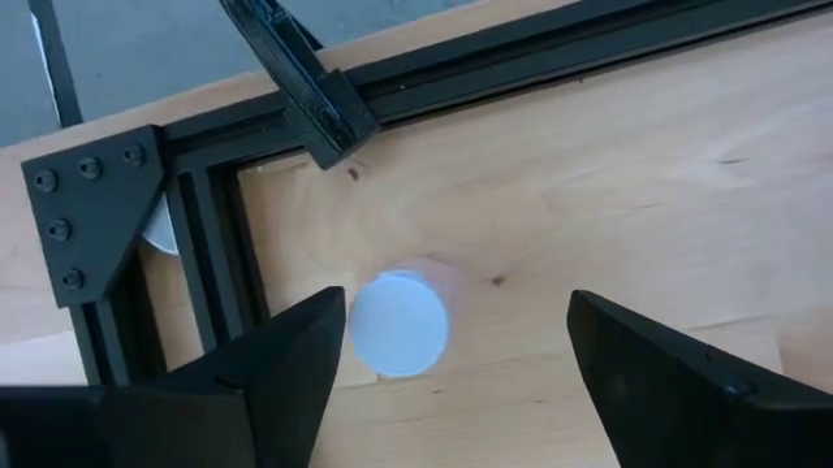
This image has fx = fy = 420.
how far is the white cap seen at (x=400, y=313) off the gripper centerline, left or right (mm)? 15 millimetres left, roughly.
Please say whether the black frame rail lies to the right of the robot's hand. Nope
What's the distance from my viewpoint to the black frame rail (mm)? That's 161 millimetres.
Up or down in the image to point at the black frame rail? The answer is up.
